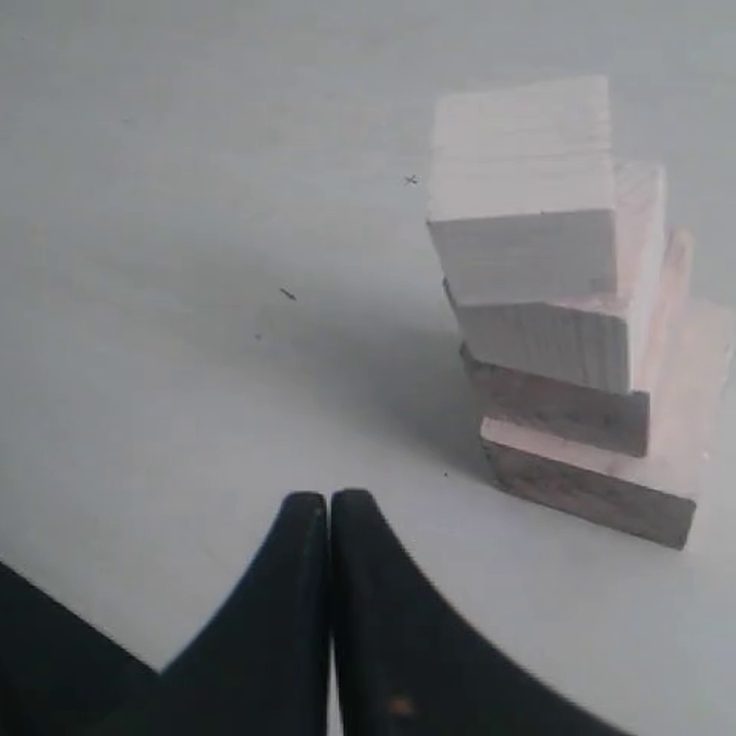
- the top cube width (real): 0.04 meters
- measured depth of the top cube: 0.17 meters
